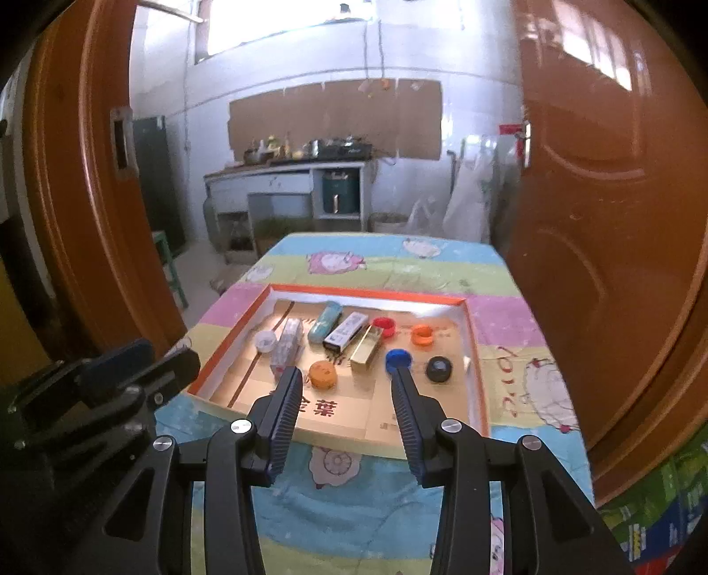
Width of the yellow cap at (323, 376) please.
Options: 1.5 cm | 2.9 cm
2.9 cm
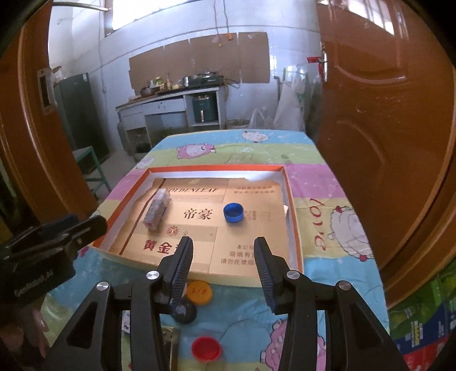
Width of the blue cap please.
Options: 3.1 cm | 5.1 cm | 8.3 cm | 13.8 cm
3.1 cm
